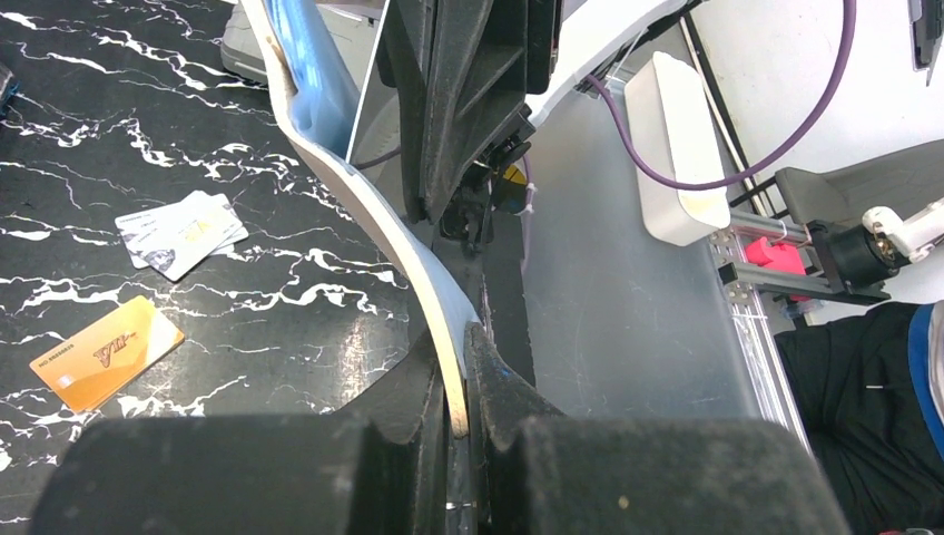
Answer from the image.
true width of the orange credit card - 5.7 cm
range to the orange credit card - 38.8 cm
